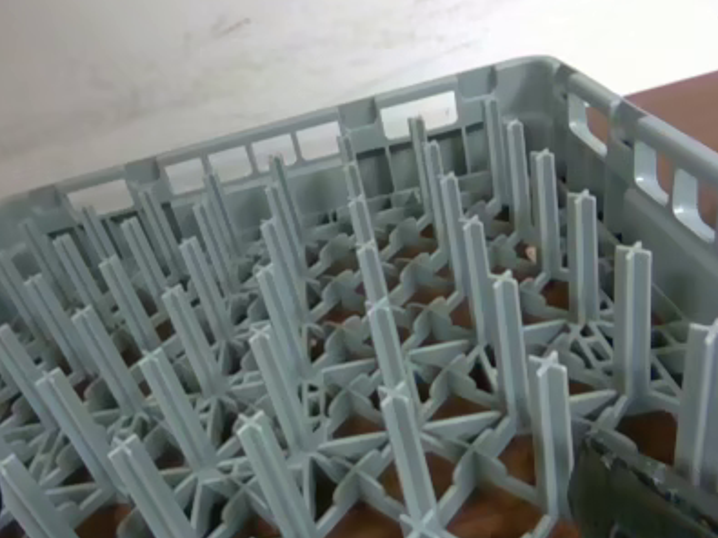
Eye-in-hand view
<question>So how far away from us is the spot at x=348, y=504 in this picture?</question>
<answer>27.3 cm</answer>
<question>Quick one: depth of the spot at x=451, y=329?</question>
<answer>35.5 cm</answer>
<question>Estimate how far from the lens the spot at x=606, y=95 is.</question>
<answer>37.6 cm</answer>
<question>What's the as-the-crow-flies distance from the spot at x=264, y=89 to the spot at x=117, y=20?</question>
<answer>15.2 cm</answer>
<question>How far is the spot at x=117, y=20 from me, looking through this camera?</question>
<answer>52.7 cm</answer>
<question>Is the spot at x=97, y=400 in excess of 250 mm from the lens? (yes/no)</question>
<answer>Yes</answer>
